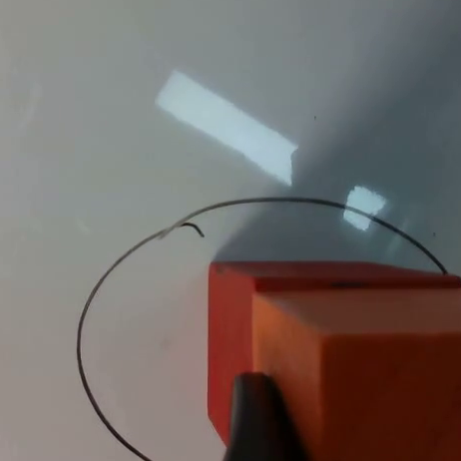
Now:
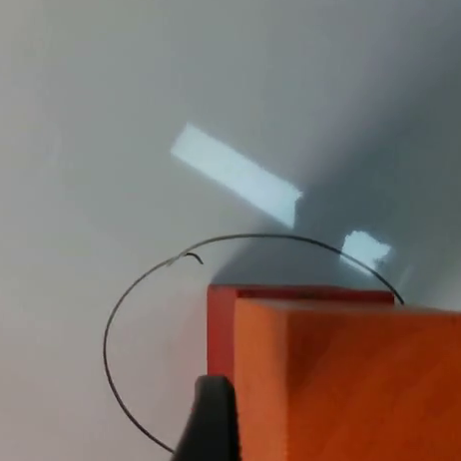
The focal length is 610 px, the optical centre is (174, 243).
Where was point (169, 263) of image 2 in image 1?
[161, 236]
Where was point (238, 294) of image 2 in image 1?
[256, 286]
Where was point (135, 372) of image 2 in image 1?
[117, 373]
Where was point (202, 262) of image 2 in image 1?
[202, 234]
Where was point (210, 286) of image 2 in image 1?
[212, 265]
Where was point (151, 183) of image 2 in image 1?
[135, 132]
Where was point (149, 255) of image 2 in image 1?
[134, 226]
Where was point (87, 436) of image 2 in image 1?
[58, 452]
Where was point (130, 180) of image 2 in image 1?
[108, 128]
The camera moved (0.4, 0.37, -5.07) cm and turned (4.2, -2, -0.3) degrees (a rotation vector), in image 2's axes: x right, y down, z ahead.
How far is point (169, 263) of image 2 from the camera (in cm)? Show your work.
In image 1: (161, 236)
Lens distortion: small
Without the rotation = (161, 236) rotated by (-4.2, 2, 0.3) degrees = (182, 281)
Parallax in y = 281 − 263 = 18 px
Pixels from centre = 281 − 243 = 38 px
Depth = (focal length × move down − pixels from centre × move ahead) / parallax = (610 × 0.37 − 38 × (-5.07)) / 18 = (225.7 − (-192.66)) / 18 = 418.36 / 18 = 23.2 cm
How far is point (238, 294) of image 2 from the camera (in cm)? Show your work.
In image 1: (256, 286)
Lens distortion: small
Without the rotation = (256, 286) rotated by (-4.2, 2, 0.3) degrees = (278, 332)
Parallax in x = 278 − 238 = 40 px
Pixels from centre = 278 − 174 = 104 px
Depth = (focal length × move right − pixels from centre × move ahead) / parallax = (610 × 0.4 − 104 × (-5.07)) / 40 = (244 − (-527.28)) / 40 = 771.28 / 40 = 19.3 cm
